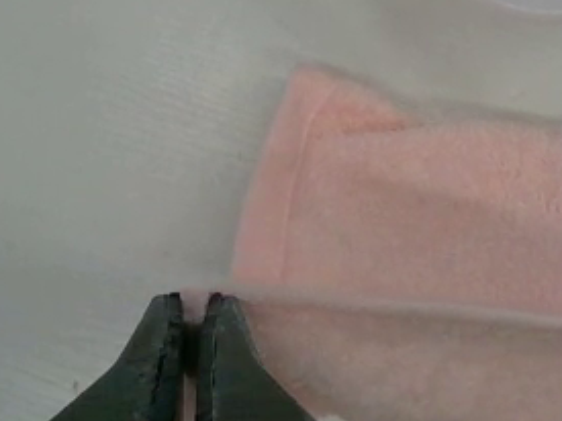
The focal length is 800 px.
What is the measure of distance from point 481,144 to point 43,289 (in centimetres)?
17.5

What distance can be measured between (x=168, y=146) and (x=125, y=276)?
0.05 meters

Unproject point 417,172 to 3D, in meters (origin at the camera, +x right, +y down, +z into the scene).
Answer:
(0.046, -0.013, 0.274)

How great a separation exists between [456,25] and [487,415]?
145 millimetres

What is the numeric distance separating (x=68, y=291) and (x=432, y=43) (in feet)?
0.56

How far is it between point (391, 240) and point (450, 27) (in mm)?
92

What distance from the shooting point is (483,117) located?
305 millimetres

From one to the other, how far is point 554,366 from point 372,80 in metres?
0.12

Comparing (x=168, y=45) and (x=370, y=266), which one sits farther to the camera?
(x=168, y=45)

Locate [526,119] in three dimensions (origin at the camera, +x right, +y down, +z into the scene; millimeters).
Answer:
(92, -35, 304)

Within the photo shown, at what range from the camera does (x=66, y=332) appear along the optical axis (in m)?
0.31

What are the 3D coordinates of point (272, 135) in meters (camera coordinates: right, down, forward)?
(-0.003, -0.028, 0.295)

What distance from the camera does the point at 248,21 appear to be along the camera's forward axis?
1.028 feet

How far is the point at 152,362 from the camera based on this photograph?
108 millimetres

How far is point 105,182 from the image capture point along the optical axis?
313 millimetres

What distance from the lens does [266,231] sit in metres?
0.28

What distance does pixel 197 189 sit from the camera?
311 mm

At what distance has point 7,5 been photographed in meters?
0.32

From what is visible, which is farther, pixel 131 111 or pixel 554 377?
pixel 131 111

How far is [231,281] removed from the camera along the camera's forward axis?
0.29 metres
